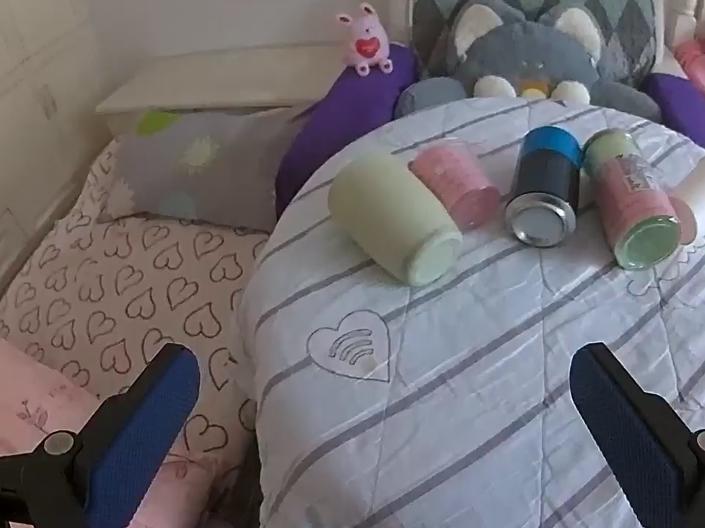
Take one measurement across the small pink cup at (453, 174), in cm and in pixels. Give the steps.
Physical size ≈ 8.9 cm
Edges: (428, 145), (490, 219)
Size in pixels = √((490 - 428)² + (219 - 145)²) = 97 px
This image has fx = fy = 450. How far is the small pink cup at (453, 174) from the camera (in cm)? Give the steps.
Distance from the camera = focal length × physical size / size in pixels = 450 × 8.9 / 97 = 41.3 cm
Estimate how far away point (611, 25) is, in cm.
97.3
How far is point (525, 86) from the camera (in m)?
0.971
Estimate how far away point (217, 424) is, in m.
0.714
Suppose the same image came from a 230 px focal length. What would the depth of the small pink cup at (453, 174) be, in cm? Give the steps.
Distance from the camera = focal length × physical size / size in pixels = 230 × 8.9 / 97 = 21.1 cm
